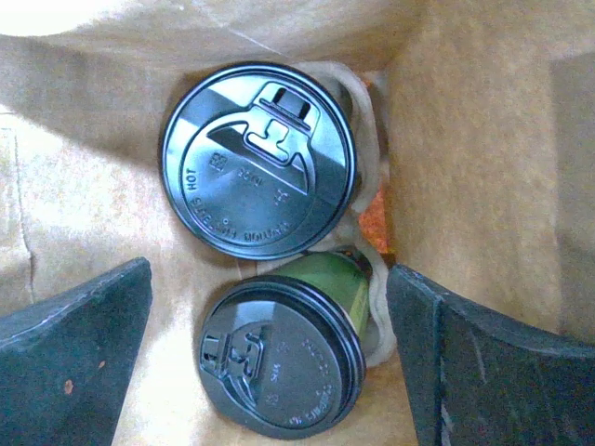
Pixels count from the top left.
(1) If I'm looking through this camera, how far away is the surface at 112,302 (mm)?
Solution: 114 mm
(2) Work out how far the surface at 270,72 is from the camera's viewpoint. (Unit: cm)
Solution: 15.9 cm
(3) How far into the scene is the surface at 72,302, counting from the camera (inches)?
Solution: 3.8 in
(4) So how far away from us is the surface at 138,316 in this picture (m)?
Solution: 0.133 m
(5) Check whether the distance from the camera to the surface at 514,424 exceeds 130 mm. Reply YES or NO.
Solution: NO
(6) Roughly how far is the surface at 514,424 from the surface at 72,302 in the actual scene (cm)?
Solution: 9.8 cm
